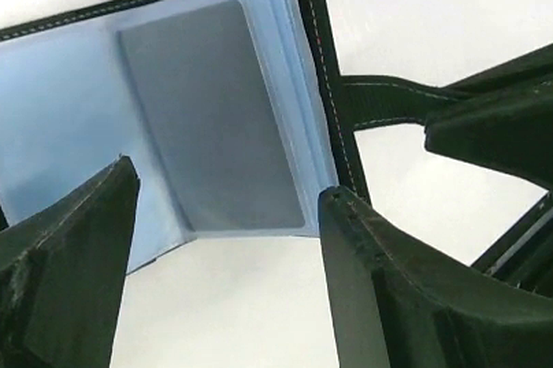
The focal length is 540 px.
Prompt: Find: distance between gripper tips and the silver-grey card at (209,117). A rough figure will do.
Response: About 5 centimetres.

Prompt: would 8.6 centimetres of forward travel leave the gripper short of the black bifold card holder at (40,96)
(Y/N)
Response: N.

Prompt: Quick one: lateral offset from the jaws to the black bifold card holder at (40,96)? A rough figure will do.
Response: Left 6 centimetres.

